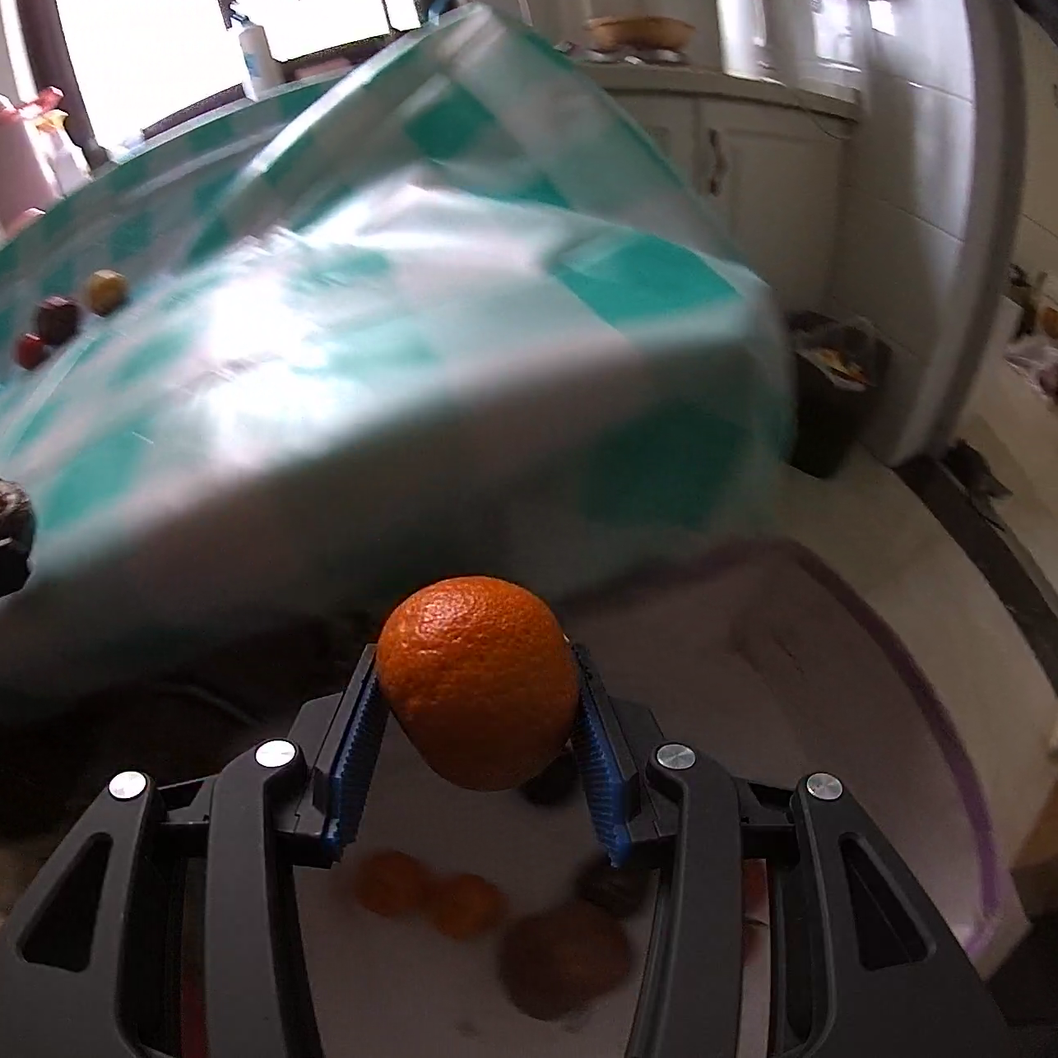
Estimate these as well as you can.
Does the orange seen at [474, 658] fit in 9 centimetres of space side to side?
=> Yep.
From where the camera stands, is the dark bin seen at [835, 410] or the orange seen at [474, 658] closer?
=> The orange.
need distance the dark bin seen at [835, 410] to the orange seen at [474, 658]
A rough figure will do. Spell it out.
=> One hundred one centimetres.
